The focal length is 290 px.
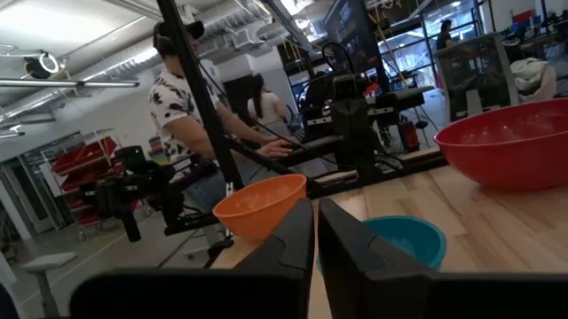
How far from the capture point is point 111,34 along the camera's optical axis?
410.3 cm

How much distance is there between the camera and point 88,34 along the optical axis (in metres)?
4.019

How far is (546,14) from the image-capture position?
3574mm

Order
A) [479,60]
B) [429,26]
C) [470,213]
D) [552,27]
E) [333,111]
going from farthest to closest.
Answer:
[429,26], [552,27], [479,60], [333,111], [470,213]

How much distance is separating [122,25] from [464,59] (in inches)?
171.37

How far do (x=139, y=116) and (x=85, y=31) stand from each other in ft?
4.849

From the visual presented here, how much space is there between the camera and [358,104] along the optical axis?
0.568 m

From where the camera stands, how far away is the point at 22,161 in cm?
487.0

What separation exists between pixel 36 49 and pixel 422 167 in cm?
521.0

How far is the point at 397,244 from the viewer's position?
0.396m

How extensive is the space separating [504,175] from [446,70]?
2315mm

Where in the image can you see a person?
(191, 106)

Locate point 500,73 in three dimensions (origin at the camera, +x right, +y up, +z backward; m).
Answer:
(1.566, 0.645, -2.086)

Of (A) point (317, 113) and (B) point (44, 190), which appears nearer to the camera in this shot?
(A) point (317, 113)

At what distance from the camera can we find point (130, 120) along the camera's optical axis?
4.976m

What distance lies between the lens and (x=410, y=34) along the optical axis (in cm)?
456.6

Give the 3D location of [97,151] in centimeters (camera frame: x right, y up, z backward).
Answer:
(-287.5, 15.2, -433.4)

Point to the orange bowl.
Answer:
[262,206]

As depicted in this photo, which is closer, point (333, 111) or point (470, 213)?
point (470, 213)
